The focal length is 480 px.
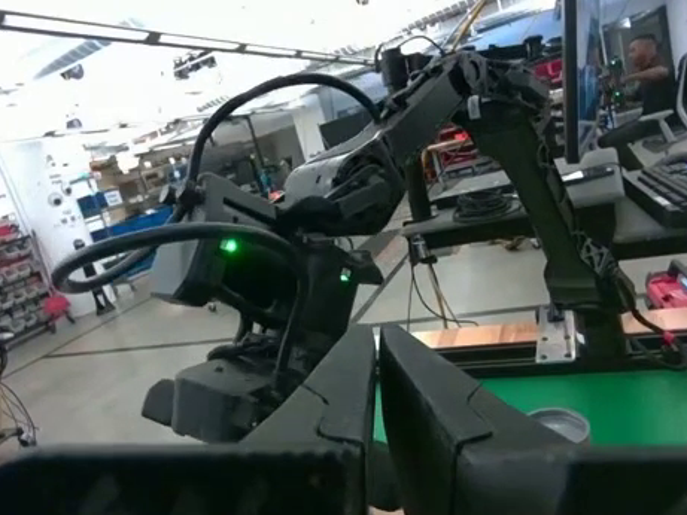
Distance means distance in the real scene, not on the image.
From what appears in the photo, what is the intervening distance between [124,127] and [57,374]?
2.795 metres

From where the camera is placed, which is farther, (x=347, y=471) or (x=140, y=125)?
(x=140, y=125)

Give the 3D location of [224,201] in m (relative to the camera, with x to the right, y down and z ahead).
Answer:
(-0.070, -0.033, 0.281)

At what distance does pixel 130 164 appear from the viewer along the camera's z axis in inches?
216.94

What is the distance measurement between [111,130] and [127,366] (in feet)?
9.539

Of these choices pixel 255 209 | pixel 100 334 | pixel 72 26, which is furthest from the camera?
pixel 100 334

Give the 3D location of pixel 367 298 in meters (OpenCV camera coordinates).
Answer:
(0.181, 0.318, 3.758)

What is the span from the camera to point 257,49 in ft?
16.096

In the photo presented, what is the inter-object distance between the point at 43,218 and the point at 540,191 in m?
5.933

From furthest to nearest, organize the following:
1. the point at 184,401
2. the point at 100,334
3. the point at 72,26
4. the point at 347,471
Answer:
the point at 100,334
the point at 72,26
the point at 184,401
the point at 347,471

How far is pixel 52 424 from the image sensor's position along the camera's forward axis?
10.021ft

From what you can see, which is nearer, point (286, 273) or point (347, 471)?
point (347, 471)

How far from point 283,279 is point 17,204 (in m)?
6.017

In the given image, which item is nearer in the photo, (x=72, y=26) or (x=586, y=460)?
(x=586, y=460)

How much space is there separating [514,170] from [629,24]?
192.10 inches

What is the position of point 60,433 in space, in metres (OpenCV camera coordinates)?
(-1.748, 1.090, 2.905)

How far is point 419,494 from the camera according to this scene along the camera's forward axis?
7.3 cm

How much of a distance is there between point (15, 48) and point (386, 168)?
18.014 ft

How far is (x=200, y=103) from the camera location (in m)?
5.473

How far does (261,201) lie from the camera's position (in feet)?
0.985

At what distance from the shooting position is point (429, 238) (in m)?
1.107

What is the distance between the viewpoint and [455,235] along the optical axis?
1.076m

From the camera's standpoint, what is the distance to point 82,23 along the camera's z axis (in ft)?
12.303
